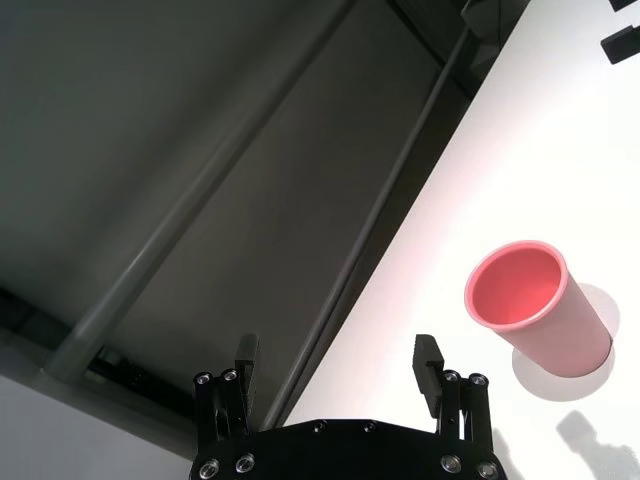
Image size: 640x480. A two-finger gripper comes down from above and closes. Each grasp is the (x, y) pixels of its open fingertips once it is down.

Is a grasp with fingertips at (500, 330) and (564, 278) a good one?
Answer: No

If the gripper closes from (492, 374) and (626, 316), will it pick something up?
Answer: No

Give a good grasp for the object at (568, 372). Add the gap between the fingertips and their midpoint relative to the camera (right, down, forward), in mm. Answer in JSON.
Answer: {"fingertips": [[479, 344], [589, 262]], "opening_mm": 89, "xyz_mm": [145, 44, 263]}

